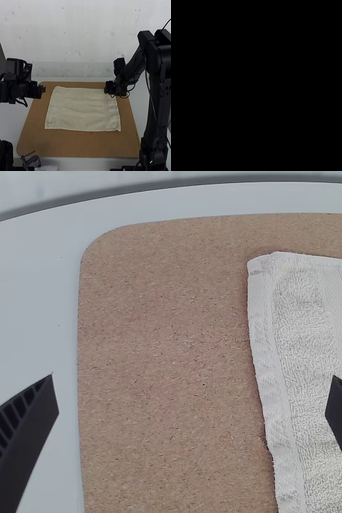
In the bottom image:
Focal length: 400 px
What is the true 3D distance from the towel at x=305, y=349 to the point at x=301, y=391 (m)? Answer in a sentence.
The distance of the towel at x=305, y=349 from the point at x=301, y=391 is about 0.031 metres.
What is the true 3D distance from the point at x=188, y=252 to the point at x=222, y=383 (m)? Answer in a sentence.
The distance of the point at x=188, y=252 from the point at x=222, y=383 is about 0.111 metres.
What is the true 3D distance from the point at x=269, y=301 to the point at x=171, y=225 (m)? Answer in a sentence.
The distance of the point at x=269, y=301 from the point at x=171, y=225 is about 0.106 metres.
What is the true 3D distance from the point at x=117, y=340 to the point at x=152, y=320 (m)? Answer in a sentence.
The distance of the point at x=117, y=340 from the point at x=152, y=320 is about 0.028 metres.
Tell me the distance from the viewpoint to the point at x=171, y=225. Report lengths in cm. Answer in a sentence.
Along the camera's viewing axis, the point at x=171, y=225 is 31.6 centimetres out.
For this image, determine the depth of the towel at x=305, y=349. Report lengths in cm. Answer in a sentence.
The camera sees the towel at x=305, y=349 at a depth of 25.6 centimetres.
